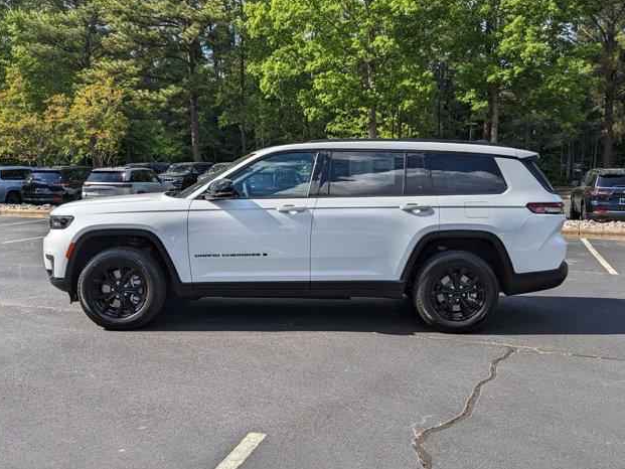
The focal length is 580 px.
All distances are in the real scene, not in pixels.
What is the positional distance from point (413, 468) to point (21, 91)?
32858 millimetres

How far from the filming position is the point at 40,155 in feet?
91.1

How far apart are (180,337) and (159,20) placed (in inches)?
1342

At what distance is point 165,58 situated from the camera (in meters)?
38.4

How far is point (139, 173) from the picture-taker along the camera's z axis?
62.5 ft

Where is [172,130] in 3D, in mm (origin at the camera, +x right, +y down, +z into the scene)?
(-11496, -8560, 47595)

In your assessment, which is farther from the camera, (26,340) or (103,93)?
(103,93)

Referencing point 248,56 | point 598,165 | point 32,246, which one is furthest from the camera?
point 598,165

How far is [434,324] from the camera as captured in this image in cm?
566

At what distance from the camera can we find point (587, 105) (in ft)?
172

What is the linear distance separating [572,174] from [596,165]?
1406 cm

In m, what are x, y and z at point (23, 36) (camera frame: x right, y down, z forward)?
(-19.05, -13.04, 38.17)

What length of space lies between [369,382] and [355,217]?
68.5 inches

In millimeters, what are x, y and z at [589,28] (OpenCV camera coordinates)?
(17402, -12940, 36483)

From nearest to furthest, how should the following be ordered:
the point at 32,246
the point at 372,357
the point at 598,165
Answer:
the point at 372,357 < the point at 32,246 < the point at 598,165

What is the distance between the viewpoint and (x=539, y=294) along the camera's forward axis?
7.48 meters

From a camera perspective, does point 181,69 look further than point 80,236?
Yes

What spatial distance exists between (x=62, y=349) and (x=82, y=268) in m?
0.99

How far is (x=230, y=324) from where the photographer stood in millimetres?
6025

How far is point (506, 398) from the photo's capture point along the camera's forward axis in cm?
411

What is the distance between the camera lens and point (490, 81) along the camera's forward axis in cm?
2713

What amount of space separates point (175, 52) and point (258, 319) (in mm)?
34314

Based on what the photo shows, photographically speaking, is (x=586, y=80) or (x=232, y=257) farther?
(x=586, y=80)
